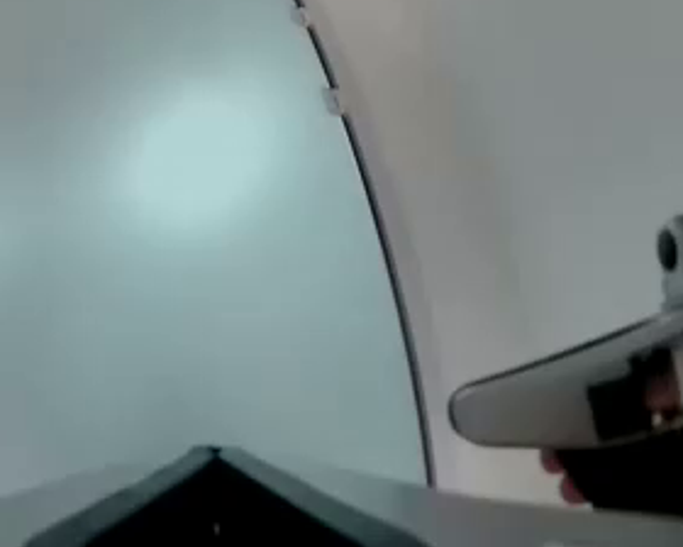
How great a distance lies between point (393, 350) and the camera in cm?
78.2

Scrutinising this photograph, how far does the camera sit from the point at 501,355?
77.1 centimetres

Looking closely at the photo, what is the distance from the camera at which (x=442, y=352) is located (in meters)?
0.763

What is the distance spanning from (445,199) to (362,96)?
0.973 ft

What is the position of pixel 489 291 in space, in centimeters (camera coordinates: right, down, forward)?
(30.1, 3.7, 78.8)

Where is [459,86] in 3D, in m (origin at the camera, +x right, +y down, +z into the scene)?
(0.296, -0.423, 0.853)

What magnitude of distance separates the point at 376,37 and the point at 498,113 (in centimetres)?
34.1

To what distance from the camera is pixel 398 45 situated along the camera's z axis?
0.870m

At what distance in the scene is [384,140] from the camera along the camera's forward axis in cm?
82.3

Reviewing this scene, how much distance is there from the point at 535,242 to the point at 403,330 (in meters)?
0.332

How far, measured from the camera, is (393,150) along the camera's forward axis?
0.820 m

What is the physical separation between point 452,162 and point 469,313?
0.318 meters

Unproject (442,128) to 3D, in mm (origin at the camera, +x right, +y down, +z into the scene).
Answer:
(238, -317, 838)

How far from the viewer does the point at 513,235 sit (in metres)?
0.805

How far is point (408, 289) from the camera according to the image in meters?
0.777

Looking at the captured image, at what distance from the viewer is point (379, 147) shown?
819mm
